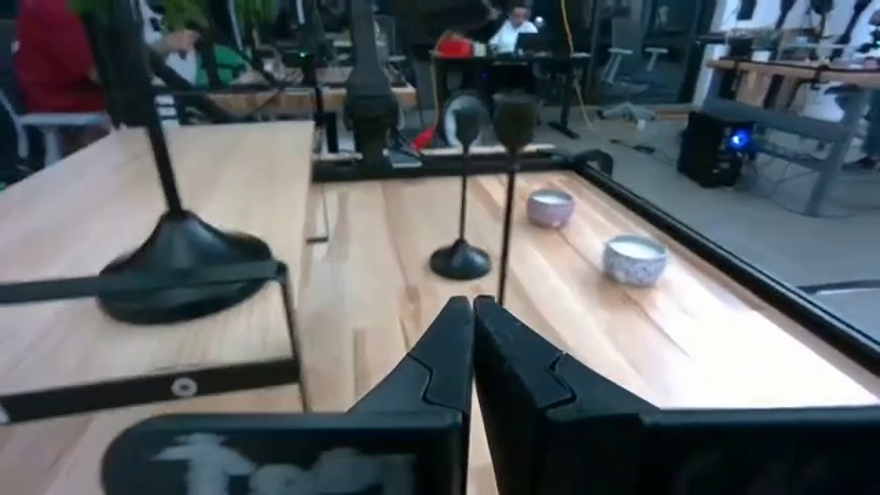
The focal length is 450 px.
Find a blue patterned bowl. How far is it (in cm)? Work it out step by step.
Location: (634, 255)
Endpoints: (603, 252), (664, 267)
Size in the image = sqrt((664 - 603)^2 + (267 - 252)^2) = 63 px
Physical size ≈ 6.1 cm
Distance from the camera = focal length * physical size / size in the image = 450 * 6.1 / 63 = 43.6 cm
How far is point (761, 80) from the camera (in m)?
3.481
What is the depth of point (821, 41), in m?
2.943
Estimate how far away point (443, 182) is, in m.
0.754
